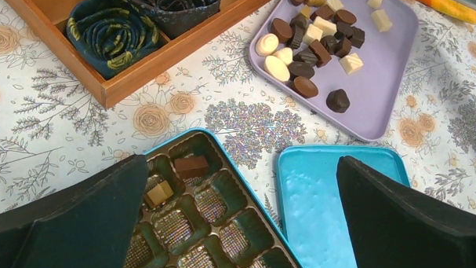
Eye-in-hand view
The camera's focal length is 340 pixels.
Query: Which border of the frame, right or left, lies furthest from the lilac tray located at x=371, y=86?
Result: Left.
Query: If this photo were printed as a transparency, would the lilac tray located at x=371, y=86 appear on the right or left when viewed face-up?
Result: Right.
